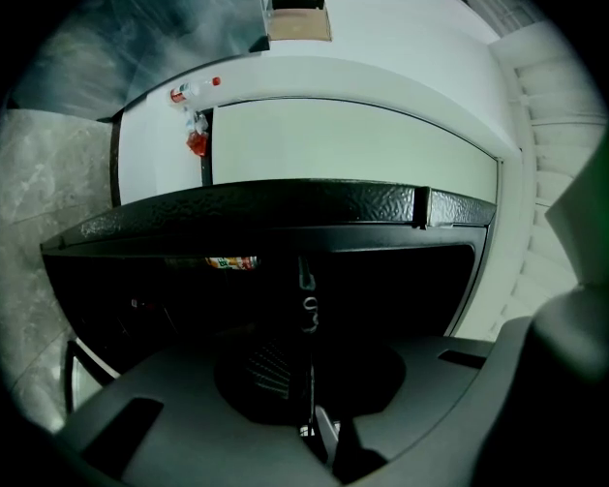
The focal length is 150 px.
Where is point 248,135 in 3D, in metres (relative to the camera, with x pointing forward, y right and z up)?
(0.463, -0.215, 0.416)

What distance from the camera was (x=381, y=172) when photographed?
52.0 centimetres

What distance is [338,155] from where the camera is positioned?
1.636 ft

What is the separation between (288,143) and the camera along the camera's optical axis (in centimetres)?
48.1

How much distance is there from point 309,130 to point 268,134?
154 mm

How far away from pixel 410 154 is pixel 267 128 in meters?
0.604

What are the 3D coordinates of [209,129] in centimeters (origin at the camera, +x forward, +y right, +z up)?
(48.3, -42.4, 51.1)

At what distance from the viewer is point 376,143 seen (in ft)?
1.595

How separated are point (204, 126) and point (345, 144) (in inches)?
24.25

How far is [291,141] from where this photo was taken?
479 mm

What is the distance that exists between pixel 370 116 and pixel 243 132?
0.511 meters

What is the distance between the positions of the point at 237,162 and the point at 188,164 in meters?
0.243

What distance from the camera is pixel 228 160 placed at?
1.603 ft

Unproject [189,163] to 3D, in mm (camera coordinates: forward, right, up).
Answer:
(489, -500, 350)

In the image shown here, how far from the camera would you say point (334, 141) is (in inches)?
19.02

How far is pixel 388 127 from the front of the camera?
46.5 centimetres

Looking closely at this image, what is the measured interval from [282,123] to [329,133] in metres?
0.183

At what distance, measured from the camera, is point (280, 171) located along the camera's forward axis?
0.511 meters
